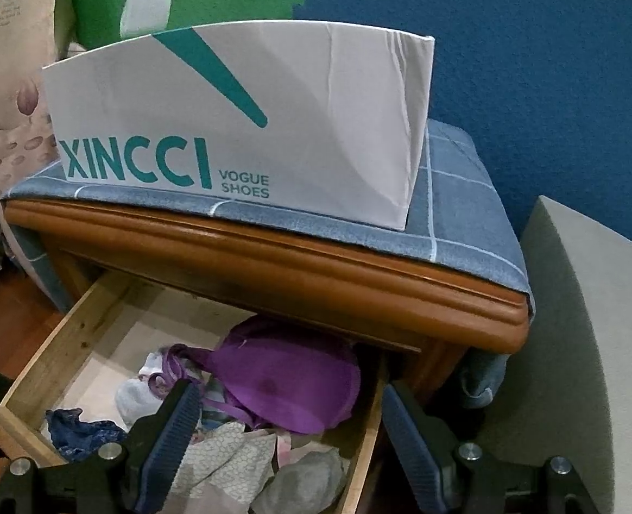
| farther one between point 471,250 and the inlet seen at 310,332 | Not in the image |
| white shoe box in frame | True |
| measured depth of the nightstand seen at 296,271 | 18 cm |
